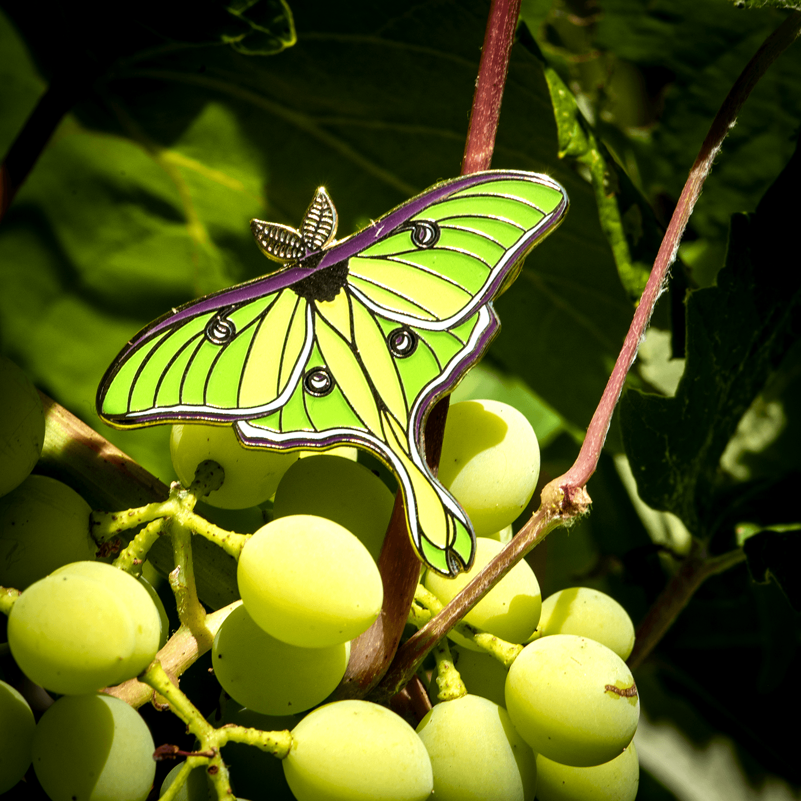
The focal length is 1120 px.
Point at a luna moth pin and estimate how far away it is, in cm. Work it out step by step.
Position in the image: (350, 337)
Endpoints: (109, 424), (564, 212)
Span in pixels = sqrt((564 - 109)^2 + (424 - 212)^2) = 502 px
True span ≈ 6.1 cm
Distance = focal length * true span / span in pixels = 1120 * 6.1 / 502 = 13.6 cm
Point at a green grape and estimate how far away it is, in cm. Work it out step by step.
Position in the image: (83, 628)
Endpoints: (8, 641), (157, 615)
Span in pixels = sqrt((157 - 8)^2 + (641 - 615)^2) = 151 px
True span ≈ 1.6 cm
Distance = focal length * true span / span in pixels = 1120 * 1.6 / 151 = 11.9 cm
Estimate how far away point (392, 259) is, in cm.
13.9
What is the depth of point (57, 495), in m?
0.143
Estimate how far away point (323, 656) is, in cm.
13.6
